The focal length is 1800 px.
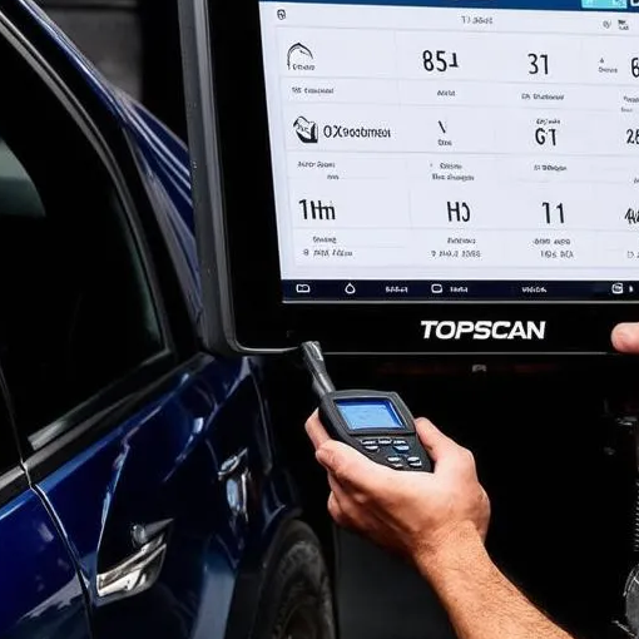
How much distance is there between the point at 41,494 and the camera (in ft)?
4.95

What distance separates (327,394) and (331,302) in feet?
0.26

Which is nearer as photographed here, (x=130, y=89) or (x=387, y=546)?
(x=387, y=546)

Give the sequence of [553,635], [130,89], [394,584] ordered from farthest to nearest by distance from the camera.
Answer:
[130,89] > [394,584] > [553,635]

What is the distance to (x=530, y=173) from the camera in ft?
4.55

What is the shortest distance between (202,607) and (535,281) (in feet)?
1.84

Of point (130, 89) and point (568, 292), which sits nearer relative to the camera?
point (568, 292)

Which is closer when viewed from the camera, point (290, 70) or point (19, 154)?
point (290, 70)

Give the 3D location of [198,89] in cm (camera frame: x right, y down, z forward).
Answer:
(-9, -17, 132)

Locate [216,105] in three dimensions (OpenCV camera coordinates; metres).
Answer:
(-0.08, -0.16, 1.33)

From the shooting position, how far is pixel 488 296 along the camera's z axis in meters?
1.40

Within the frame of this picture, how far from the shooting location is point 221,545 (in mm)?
1866

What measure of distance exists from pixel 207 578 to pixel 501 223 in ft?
1.93

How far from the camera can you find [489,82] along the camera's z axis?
4.54 feet

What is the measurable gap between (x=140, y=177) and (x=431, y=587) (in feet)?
2.79

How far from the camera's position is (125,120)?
2.04 m

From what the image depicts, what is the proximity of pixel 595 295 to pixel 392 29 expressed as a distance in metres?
0.26

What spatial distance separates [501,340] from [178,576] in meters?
0.48

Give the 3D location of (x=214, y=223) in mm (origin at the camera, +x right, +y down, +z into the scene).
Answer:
(-77, -71, 1335)

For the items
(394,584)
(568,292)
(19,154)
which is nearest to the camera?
(568,292)

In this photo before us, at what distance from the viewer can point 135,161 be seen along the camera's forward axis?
2008 millimetres

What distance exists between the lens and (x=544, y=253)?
1.41 meters

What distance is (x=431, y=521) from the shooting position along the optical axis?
127 cm
